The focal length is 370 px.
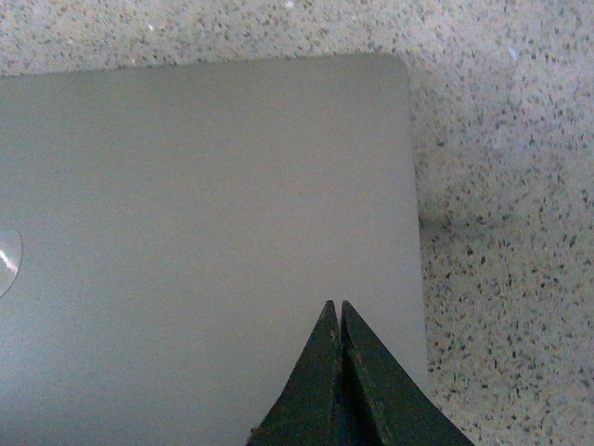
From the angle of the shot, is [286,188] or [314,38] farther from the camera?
[314,38]

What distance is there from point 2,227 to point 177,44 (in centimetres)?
11.7

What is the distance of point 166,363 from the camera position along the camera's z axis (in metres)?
0.12

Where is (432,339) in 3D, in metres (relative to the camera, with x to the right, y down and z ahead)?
(0.056, 0.046, 0.151)

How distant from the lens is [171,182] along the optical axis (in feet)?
0.51

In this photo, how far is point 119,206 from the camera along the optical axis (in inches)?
6.00

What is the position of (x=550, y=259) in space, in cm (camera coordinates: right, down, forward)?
(10.3, 1.3, 14.8)

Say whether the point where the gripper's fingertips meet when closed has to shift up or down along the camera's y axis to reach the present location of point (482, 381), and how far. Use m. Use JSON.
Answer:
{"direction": "down", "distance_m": 0.039}

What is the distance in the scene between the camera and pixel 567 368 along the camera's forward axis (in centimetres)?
14.3

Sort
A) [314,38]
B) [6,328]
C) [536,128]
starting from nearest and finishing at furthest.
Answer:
[6,328]
[536,128]
[314,38]

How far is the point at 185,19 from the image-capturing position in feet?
0.62

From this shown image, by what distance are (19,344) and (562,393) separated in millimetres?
201

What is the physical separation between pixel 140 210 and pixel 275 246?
0.06 meters

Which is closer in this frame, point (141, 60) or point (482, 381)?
point (482, 381)

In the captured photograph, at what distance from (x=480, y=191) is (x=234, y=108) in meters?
0.11

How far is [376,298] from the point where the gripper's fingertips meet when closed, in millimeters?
50

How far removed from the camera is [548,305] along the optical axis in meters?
0.15

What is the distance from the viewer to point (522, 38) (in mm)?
160

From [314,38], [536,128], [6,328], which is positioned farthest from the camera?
[314,38]

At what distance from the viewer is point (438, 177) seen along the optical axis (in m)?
0.16

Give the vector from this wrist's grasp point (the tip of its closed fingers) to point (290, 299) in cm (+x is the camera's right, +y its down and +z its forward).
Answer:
(-1.1, 0.4, 3.7)

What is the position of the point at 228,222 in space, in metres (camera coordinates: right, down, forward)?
(-0.027, -0.002, 0.146)

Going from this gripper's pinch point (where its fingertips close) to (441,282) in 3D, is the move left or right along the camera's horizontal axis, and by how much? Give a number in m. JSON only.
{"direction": "right", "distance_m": 0.052}

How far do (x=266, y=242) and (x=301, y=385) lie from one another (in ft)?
0.26

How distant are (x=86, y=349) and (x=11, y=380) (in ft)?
0.08

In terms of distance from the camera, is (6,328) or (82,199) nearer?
(6,328)

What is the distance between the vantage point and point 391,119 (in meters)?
0.15
